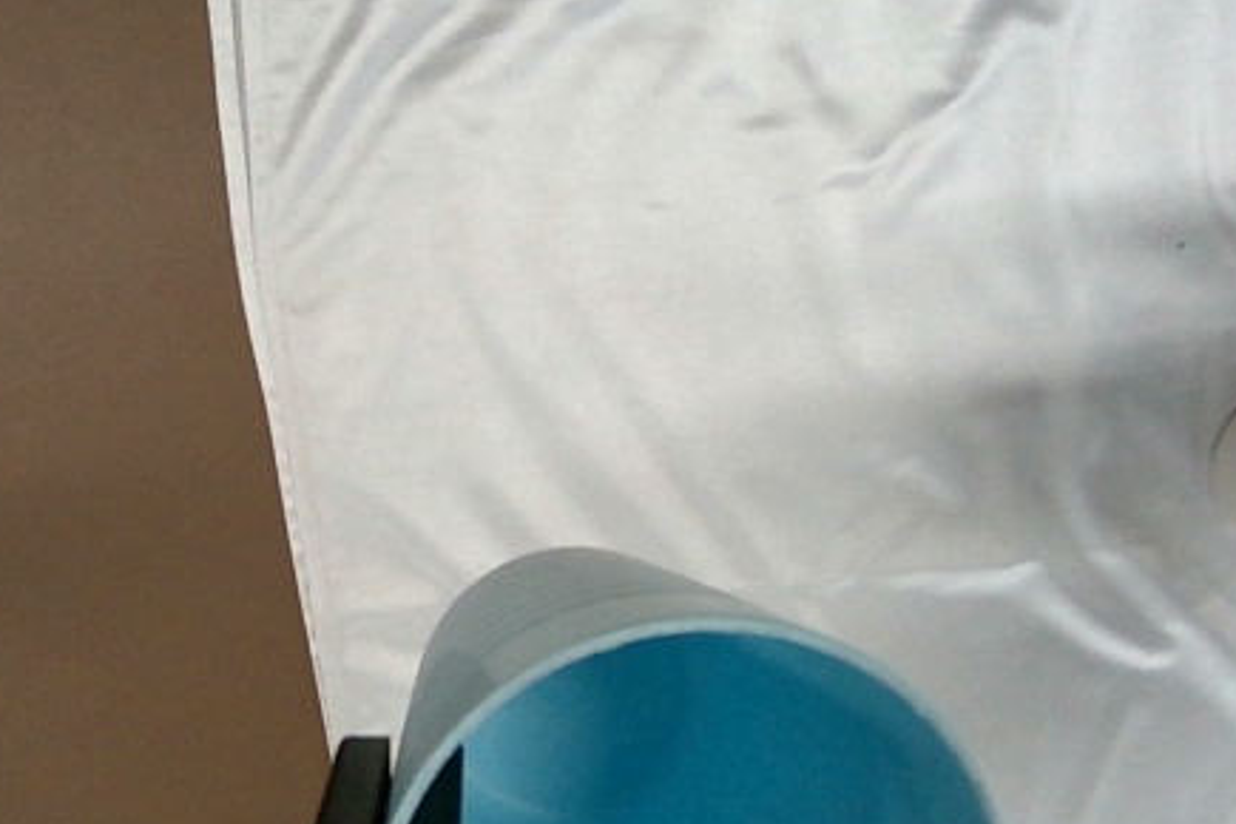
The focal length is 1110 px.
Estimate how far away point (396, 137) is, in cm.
51.1
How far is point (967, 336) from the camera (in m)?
0.528
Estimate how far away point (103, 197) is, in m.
0.518
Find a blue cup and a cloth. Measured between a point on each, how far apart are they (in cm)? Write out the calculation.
Blue cup: at (657, 731), depth ≈ 22.2 cm
Cloth: at (814, 225), depth ≈ 51.9 cm
Difference across the image ≈ 19.8 cm
Depth difference = 51.9 - 22.2 = 29.7 cm
Distance = √(difference across the image² + depth difference²) = √(19.8² + 29.7²) = 35.7 cm
